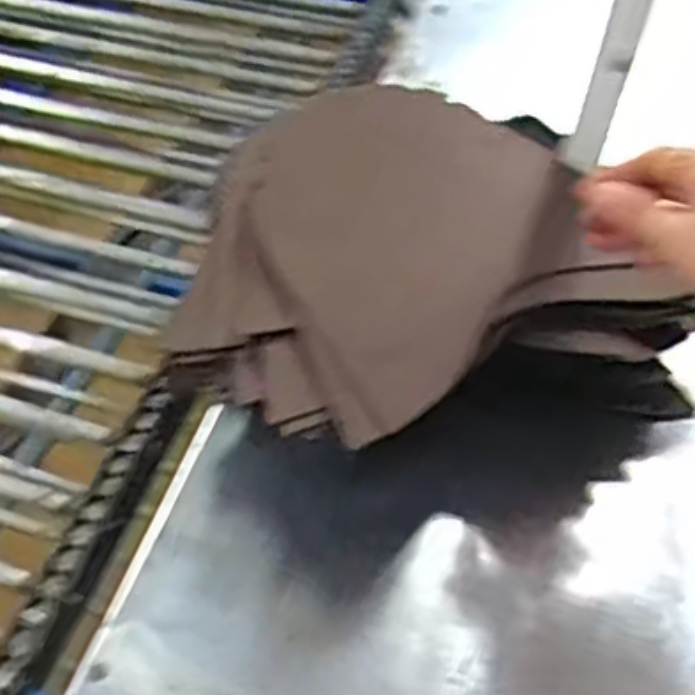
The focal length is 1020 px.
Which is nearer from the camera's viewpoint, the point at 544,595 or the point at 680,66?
the point at 544,595

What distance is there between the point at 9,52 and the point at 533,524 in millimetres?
672

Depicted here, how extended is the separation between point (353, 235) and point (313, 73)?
0.296m

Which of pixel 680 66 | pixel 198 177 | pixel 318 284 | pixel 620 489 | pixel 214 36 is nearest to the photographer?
pixel 620 489

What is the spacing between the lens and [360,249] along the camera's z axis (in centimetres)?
75.6

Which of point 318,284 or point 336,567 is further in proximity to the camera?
point 318,284

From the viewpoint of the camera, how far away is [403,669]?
0.531 m

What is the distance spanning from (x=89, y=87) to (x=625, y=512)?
604mm

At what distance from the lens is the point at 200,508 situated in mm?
585

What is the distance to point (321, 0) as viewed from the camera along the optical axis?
1.036 meters

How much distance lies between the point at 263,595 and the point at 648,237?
10.53 inches

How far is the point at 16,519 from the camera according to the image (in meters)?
0.585

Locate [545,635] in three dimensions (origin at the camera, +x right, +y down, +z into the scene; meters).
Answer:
(0.102, 0.152, 0.558)

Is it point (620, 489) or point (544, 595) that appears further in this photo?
point (620, 489)

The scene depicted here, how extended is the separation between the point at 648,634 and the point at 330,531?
0.572 ft

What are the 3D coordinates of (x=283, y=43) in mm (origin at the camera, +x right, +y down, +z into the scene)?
(-62, -287, 970)

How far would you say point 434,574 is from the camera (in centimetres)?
56.8

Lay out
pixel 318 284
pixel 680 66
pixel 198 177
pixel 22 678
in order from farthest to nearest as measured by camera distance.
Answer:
pixel 680 66
pixel 198 177
pixel 318 284
pixel 22 678

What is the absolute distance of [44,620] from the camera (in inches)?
21.30

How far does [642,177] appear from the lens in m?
0.540

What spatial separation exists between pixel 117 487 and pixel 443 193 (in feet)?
0.995

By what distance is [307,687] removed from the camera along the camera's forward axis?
0.516 meters

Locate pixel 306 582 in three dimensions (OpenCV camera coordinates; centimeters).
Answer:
(-2.3, 12.9, 56.0)
